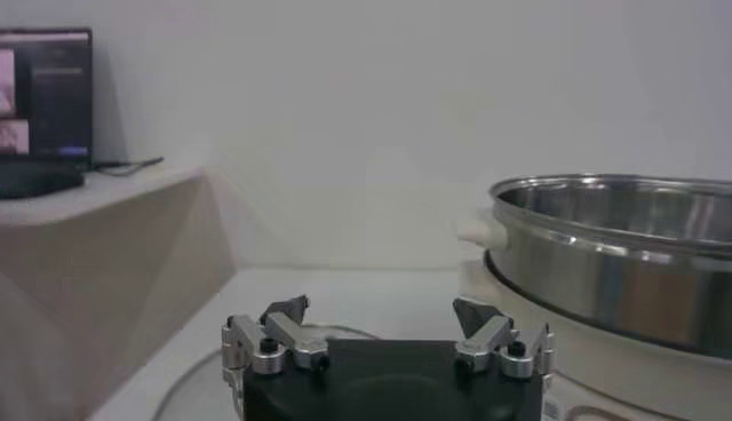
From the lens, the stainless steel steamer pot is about 25.4 cm away.
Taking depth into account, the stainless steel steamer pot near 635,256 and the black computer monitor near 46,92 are 90.7 cm apart.
